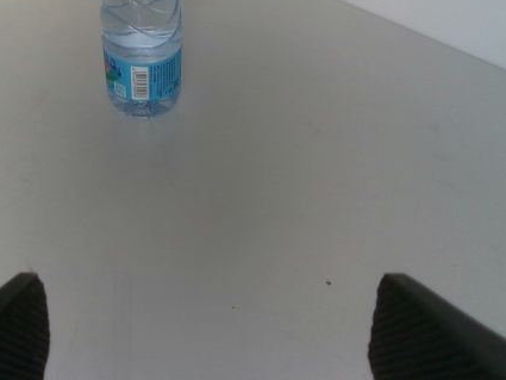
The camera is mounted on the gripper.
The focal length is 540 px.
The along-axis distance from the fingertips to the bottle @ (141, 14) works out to 315 mm.
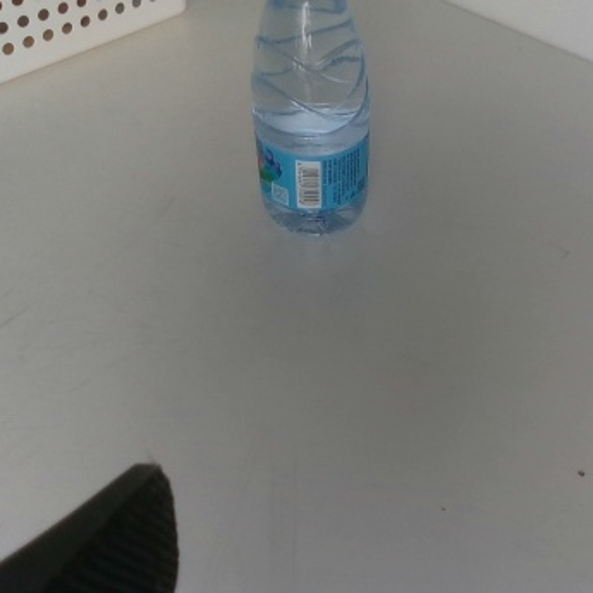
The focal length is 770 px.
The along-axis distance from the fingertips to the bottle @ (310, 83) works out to 315 mm.
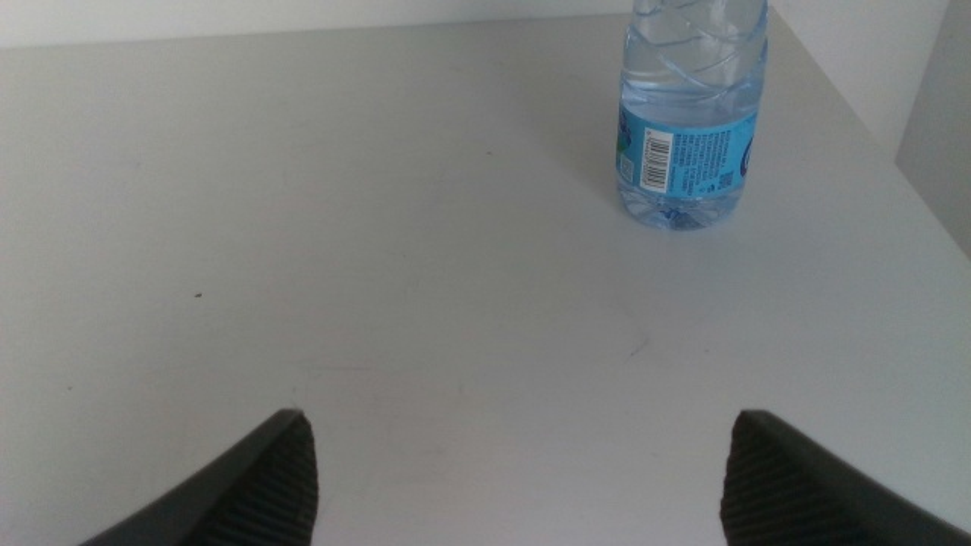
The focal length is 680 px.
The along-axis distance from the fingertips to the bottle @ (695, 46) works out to 213 mm.
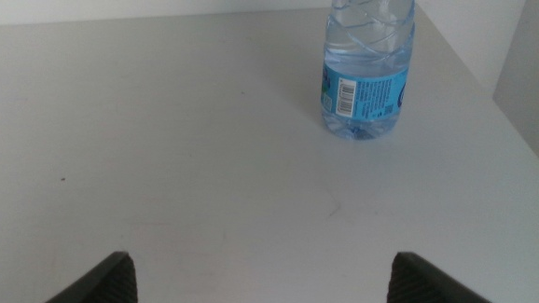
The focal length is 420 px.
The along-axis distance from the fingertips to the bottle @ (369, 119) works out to 223 mm.
